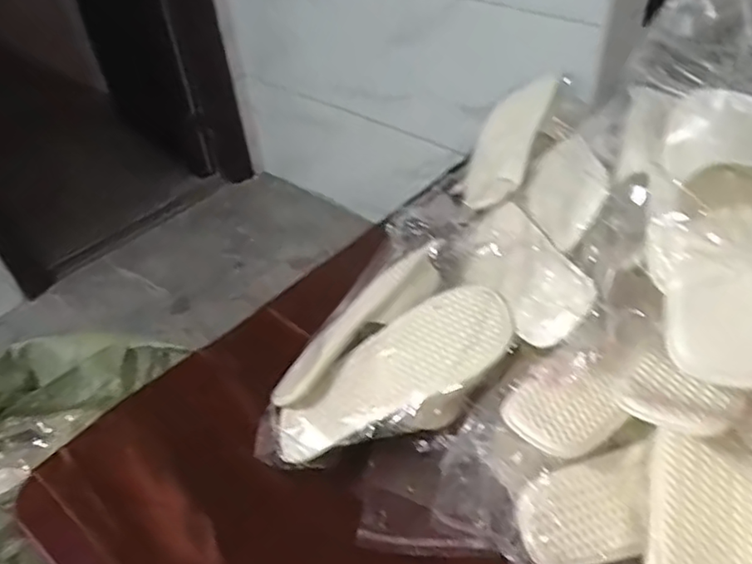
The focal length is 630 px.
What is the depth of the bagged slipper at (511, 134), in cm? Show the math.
Opposite edges: (535, 79), (483, 209)
Actual size across the view ≈ 17.1 cm
Size in pixels = √((535 - 483)² + (209 - 79)²) = 140 px
Distance = focal length × actual size / size in pixels = 630 × 17.1 / 140 = 77.0 cm
